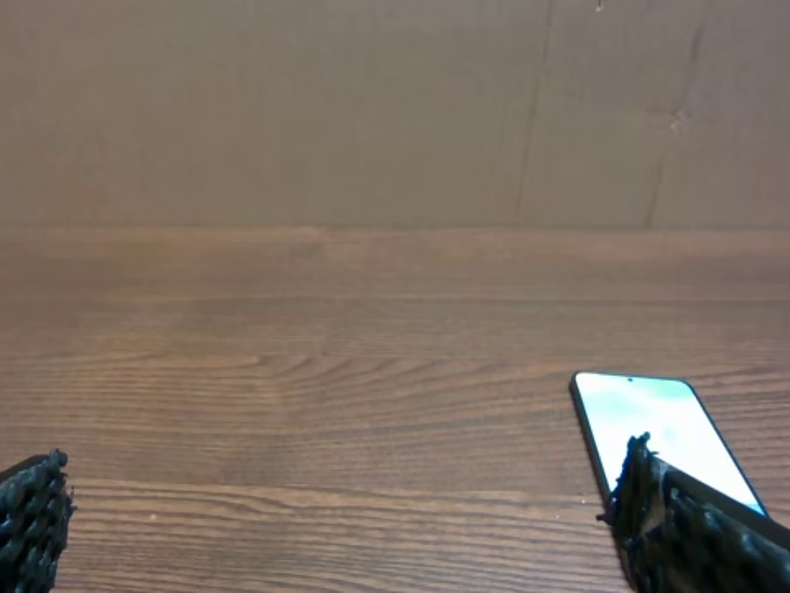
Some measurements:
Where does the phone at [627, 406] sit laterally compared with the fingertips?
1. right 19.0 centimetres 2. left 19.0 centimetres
1
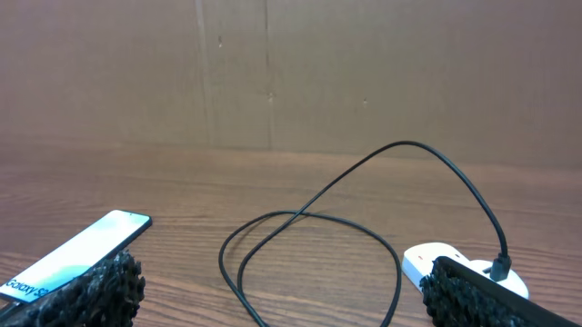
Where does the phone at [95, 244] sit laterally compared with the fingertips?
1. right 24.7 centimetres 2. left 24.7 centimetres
2
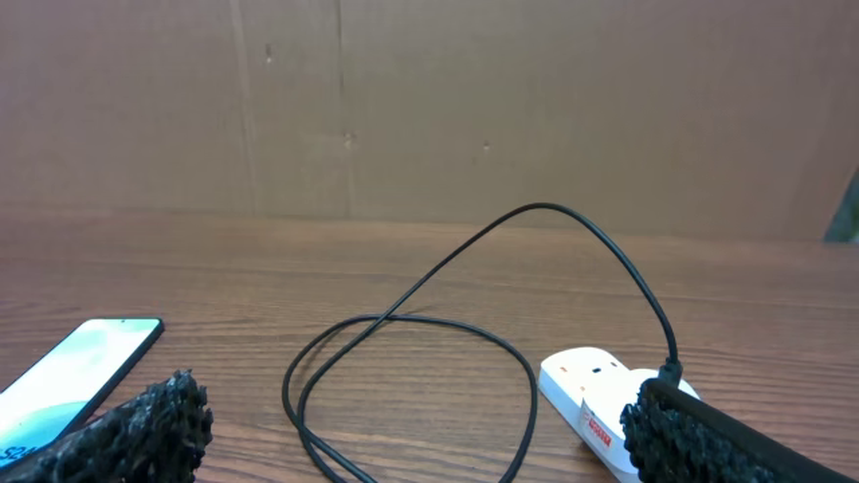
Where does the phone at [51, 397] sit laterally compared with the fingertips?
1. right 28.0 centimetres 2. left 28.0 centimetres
2
